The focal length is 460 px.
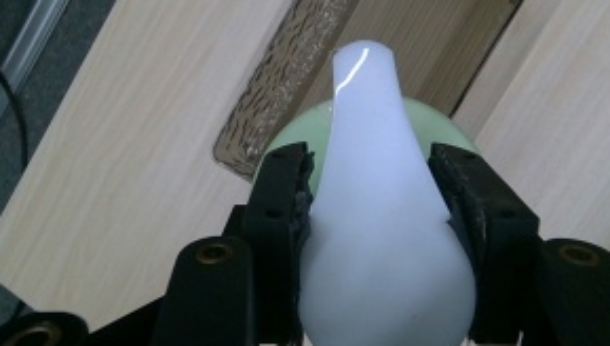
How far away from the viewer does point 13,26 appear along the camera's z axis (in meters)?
1.22

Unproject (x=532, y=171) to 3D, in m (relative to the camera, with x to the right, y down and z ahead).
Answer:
(0.205, -0.001, 0.400)

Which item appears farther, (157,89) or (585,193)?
(157,89)

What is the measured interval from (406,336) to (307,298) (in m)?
0.02

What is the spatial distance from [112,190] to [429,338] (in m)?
0.47

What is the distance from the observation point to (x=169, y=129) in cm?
47.0

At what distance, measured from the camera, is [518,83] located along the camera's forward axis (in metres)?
0.40

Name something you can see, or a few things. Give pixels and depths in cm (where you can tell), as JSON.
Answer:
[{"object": "tray", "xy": [305, 43], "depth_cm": 42.9}, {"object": "green bottle shoulder", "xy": [298, 131]}]

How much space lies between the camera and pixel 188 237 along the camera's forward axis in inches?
18.64

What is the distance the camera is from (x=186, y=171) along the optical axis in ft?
1.54

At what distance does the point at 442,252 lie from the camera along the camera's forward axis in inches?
3.16

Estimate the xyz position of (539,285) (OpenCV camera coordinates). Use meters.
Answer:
(0.035, 0.017, 0.068)

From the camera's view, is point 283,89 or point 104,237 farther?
point 104,237

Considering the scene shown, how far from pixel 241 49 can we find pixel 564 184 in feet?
1.07

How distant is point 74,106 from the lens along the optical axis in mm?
491

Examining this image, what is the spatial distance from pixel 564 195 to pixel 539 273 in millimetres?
380

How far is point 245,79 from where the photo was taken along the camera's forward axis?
1.477ft

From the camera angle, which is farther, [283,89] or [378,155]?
[283,89]
